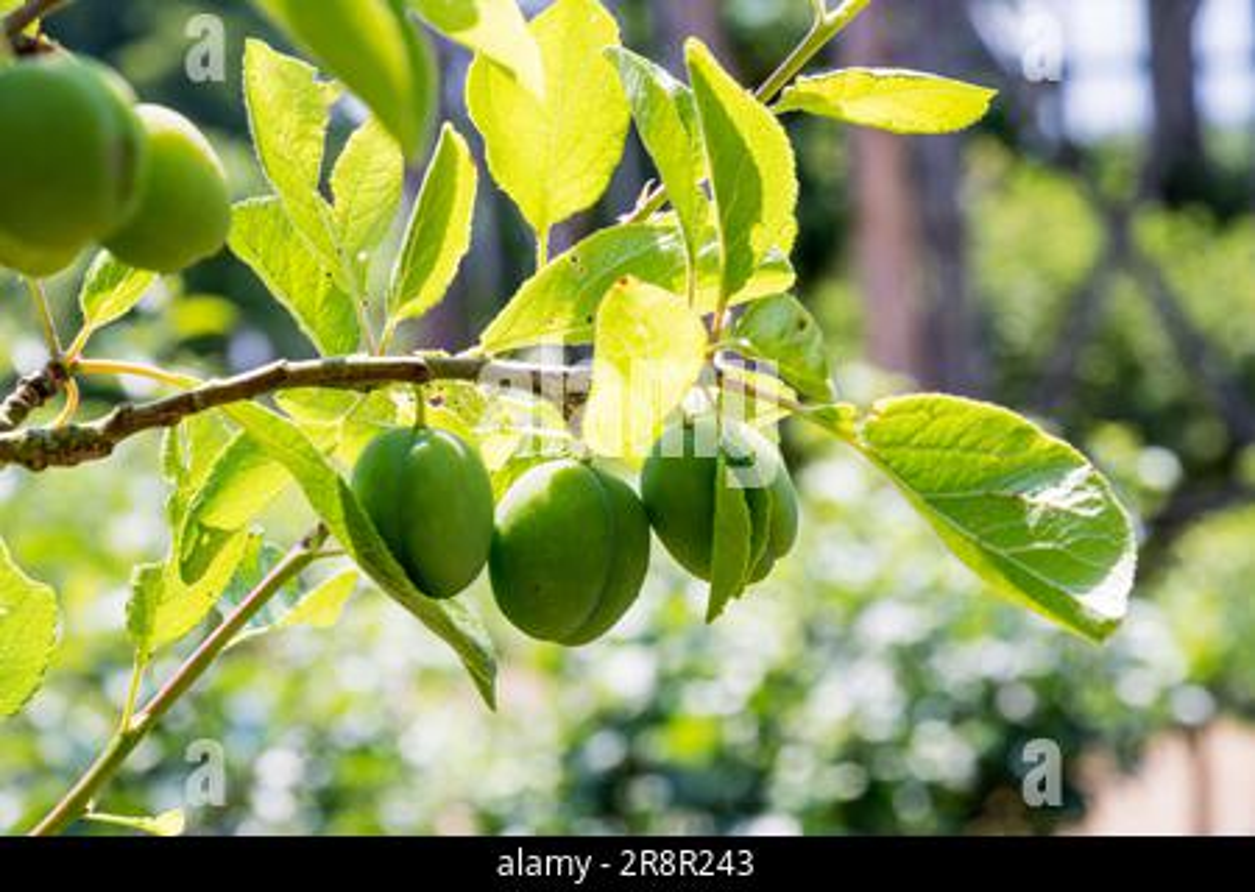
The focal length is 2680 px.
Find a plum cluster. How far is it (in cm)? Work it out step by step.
Pixel: (570, 522)
Edge pixels: (380, 528), (793, 511)
Apparent span = sqrt((793 - 380)^2 + (528 - 511)^2) = 413 px
Actual span ≈ 8.4 cm
Distance from the camera = focal length * actual span / apparent span = 2680 * 8.4 / 413 = 54.5 cm
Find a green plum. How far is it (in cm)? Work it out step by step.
Pixel: (570, 553)
Edge pixels: (556, 642), (581, 464)
Apparent span = sqrt((581 - 556)^2 + (642 - 464)^2) = 180 px
Actual span ≈ 3.7 cm
Distance from the camera = focal length * actual span / apparent span = 2680 * 3.7 / 180 = 55.1 cm
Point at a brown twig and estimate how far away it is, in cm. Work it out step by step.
Pixel: (177, 689)
Edge pixels: (40, 834), (322, 528)
Apparent span = sqrt((322 - 40)^2 + (834 - 528)^2) = 416 px
Actual span ≈ 9.6 cm
Distance from the camera = focal length * actual span / apparent span = 2680 * 9.6 / 416 = 61.8 cm
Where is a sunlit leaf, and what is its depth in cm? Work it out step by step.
Pixel: (369, 542)
Edge pixels: (244, 405), (495, 701)
Apparent span = sqrt((495 - 244)^2 + (701 - 405)^2) = 388 px
Actual span ≈ 7.4 cm
Distance from the camera = focal length * actual span / apparent span = 2680 * 7.4 / 388 = 51.1 cm
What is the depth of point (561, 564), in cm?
54.2
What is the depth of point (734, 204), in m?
0.531
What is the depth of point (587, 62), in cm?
58.0
